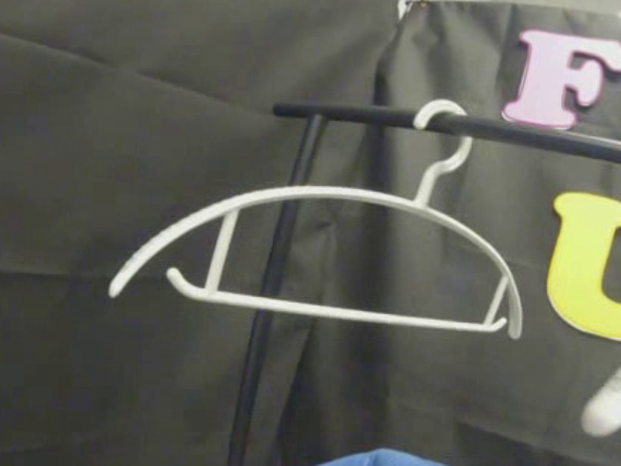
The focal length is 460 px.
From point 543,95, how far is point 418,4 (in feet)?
1.761

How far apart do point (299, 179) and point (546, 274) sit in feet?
2.147

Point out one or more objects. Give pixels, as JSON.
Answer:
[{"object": "black upright post", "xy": [265, 318]}]

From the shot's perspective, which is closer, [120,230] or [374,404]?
[120,230]

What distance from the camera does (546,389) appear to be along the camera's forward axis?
0.704 metres

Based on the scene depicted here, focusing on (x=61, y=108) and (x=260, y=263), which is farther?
(x=260, y=263)

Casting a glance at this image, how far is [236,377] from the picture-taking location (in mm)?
918

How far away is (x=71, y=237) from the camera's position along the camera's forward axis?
2.199 feet

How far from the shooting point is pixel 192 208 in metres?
0.824

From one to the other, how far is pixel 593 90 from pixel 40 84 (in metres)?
1.109

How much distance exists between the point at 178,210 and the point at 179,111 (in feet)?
0.667

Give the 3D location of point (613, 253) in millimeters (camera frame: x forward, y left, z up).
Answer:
(754, -596, -36)

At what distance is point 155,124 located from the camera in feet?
2.443

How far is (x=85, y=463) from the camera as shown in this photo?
2.335 feet

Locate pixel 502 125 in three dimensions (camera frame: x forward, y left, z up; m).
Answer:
(0.293, -0.133, 0.090)

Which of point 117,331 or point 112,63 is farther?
point 117,331

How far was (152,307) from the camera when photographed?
799 millimetres

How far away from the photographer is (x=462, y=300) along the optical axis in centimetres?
88.2
